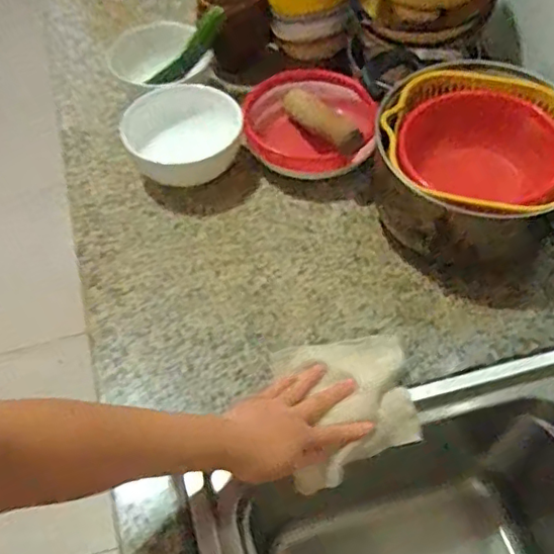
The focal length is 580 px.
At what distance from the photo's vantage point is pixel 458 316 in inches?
26.18

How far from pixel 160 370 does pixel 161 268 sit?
0.477ft

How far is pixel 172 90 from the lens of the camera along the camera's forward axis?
836 millimetres

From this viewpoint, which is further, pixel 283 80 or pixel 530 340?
pixel 283 80

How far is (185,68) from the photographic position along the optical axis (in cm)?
88.9

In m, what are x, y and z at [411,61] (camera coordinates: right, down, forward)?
(0.156, -0.241, 0.738)

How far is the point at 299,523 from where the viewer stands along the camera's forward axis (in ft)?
2.353

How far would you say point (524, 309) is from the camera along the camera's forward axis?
67.2cm

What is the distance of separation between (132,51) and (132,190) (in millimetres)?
214

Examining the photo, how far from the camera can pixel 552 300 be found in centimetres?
67.7

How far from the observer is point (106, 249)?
761 millimetres

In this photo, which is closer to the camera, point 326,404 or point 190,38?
point 326,404

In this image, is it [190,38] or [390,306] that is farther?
[190,38]

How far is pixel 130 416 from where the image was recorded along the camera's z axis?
416 mm

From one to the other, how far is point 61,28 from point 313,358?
83.9 cm

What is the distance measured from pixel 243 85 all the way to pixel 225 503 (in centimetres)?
65.9

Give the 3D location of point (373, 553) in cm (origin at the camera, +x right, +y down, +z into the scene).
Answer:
(12.6, 36.4, 71.4)

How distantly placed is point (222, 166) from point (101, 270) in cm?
20.8

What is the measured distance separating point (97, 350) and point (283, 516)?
31.5 cm

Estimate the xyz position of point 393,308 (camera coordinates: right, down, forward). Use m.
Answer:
(0.133, 0.042, 0.675)

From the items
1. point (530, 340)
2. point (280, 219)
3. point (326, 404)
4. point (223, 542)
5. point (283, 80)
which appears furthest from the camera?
point (283, 80)

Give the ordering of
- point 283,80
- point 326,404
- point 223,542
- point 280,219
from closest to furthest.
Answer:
1. point 223,542
2. point 326,404
3. point 280,219
4. point 283,80

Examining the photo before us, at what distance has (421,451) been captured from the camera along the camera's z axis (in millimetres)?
725
